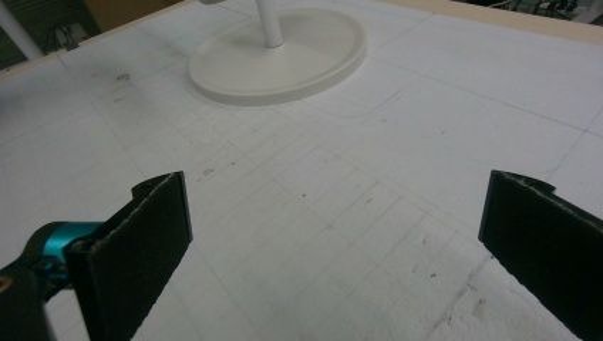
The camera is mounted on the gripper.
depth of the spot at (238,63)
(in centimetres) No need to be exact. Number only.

34

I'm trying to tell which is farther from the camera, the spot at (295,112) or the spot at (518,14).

spot at (518,14)

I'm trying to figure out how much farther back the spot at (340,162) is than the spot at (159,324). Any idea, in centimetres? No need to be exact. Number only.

6

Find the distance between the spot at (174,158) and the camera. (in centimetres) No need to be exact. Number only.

26

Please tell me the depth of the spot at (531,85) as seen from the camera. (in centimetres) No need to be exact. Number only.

26

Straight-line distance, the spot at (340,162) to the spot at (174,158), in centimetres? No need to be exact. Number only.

14

